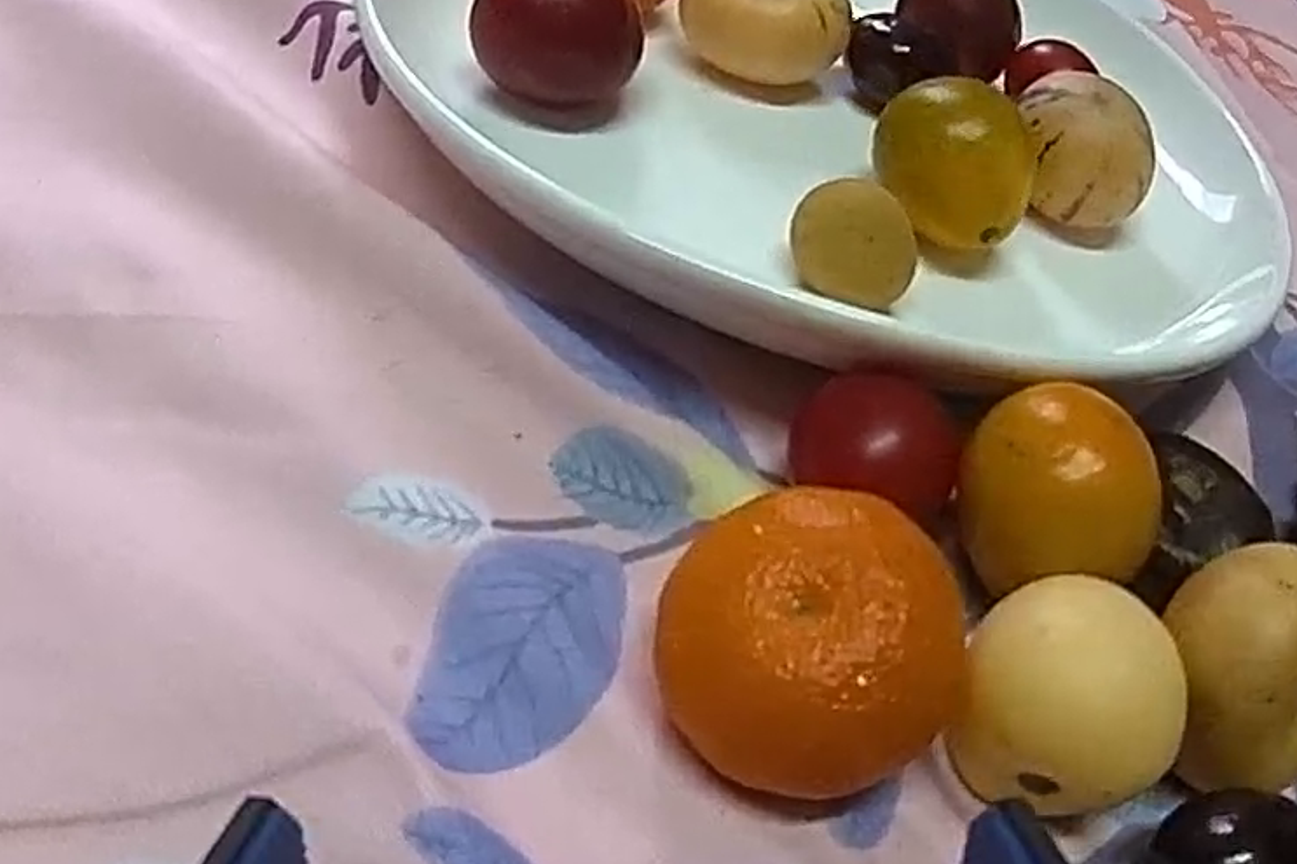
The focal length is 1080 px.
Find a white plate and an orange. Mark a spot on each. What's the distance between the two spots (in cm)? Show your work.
White plate: at (683, 187), depth ≈ 23.8 cm
Orange: at (809, 651), depth ≈ 14.1 cm
Offset in the image plane ≈ 9.5 cm
Depth offset = 23.8 − 14.1 = 9.7 cm
Straight-line distance = √(offset in the image plane² + depth offset²) = √(9.5² + 9.7²) = 13.6 cm
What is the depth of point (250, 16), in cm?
26.3
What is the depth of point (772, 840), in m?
0.154
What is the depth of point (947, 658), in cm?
14.9
